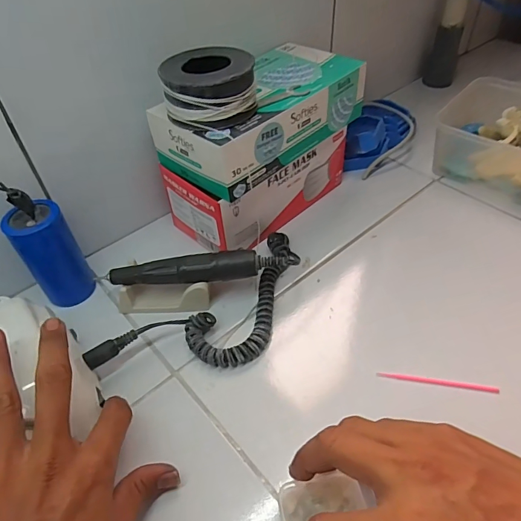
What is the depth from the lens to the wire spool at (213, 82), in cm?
36.6
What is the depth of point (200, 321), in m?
0.373
